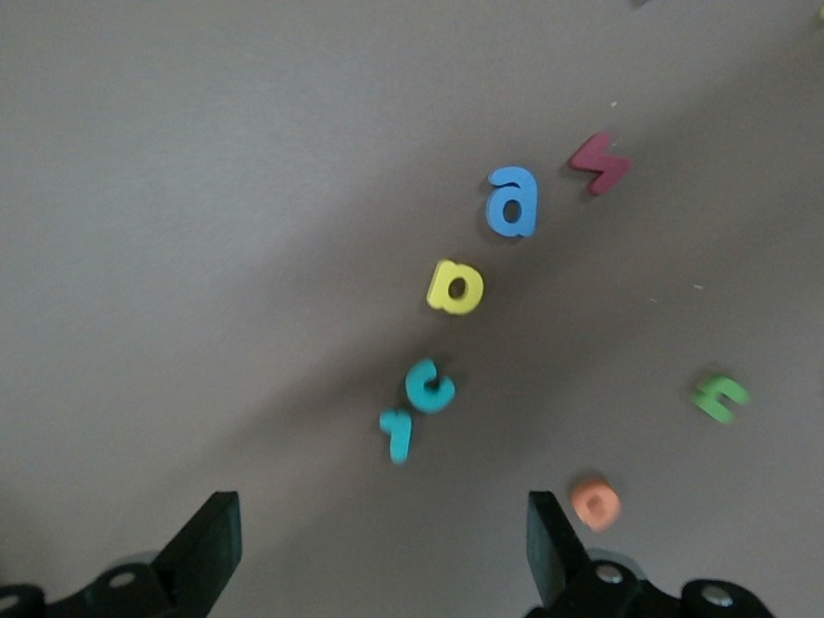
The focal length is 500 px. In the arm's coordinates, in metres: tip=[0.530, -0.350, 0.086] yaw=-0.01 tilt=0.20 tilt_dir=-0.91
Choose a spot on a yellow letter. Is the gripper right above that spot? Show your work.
Yellow letter: at (447, 271)
Going straight down, the gripper lands at: (371, 387)
Offset right in the picture ≈ 0.039 m
Offset up in the picture ≈ 0.061 m
Picture right, in the arm's axes = (cos(yaw), sin(yaw)) = (cos(-0.01), sin(-0.01)) = (1.000, -0.010)
Picture up, in the arm's axes = (-sin(yaw), cos(yaw)) = (0.010, 1.000)
Move = offset right · picture right + offset up · picture up = 0.039 · (1.000, -0.010) + 0.061 · (0.010, 1.000) = (0.040, 0.061) m
Goal = tip + move = (0.530, -0.350) + (0.040, 0.061) = (0.570, -0.289) m
Distance to move = √(0.040² + 0.061²) = 0.073 m
Lined up (within 0.02 m)? 0.073 ≥ 0.02, so no
